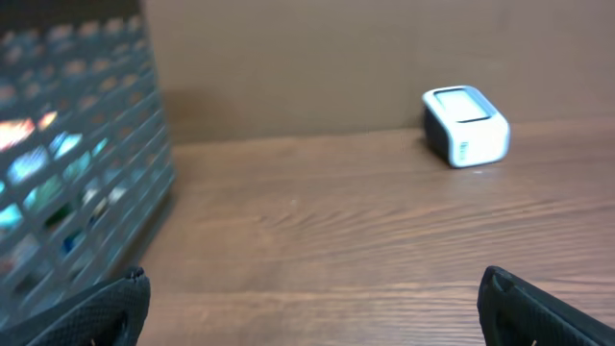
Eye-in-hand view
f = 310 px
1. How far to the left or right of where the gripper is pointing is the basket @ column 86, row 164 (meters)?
0.183 meters to the left
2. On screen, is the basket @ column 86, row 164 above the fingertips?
yes
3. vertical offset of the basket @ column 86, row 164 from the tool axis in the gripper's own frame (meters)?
0.034 meters down
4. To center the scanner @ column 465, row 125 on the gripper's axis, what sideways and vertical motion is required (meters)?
0.224 meters to the right, then 0.061 meters down
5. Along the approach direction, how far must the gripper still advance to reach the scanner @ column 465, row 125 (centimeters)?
35.9 centimeters
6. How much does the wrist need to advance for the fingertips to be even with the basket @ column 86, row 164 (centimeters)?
16.2 centimeters
